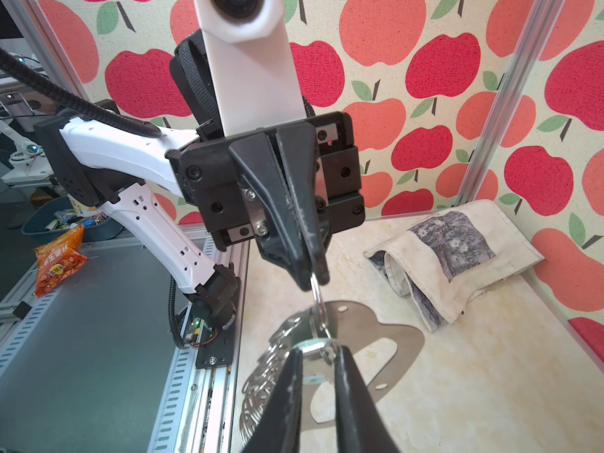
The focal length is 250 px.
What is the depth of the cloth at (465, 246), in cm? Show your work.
True size ≈ 34.8 cm
Edges: (398, 294), (507, 217)
Apparent size = sqrt((507 - 398)^2 + (294 - 217)^2) = 133 px
Depth = focal length * true size / apparent size = 250 * 34.8 / 133 = 65.4 cm
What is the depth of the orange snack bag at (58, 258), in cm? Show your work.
True size ≈ 9.9 cm
Edges: (50, 242), (68, 276)
Apparent size = sqrt((68 - 50)^2 + (276 - 242)^2) = 38 px
Depth = focal length * true size / apparent size = 250 * 9.9 / 38 = 65.1 cm
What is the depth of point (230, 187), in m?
0.126
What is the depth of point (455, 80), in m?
0.628
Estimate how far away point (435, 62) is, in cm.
59.7
